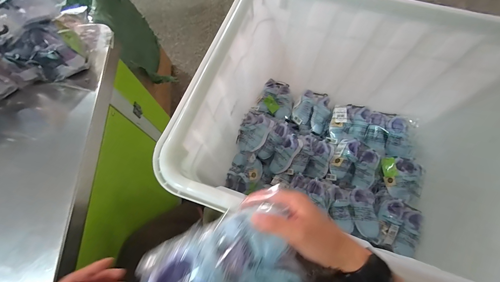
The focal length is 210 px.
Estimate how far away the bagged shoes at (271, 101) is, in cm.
104.5
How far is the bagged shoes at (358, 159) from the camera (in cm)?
93.6
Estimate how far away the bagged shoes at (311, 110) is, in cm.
101.9
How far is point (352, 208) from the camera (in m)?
0.817
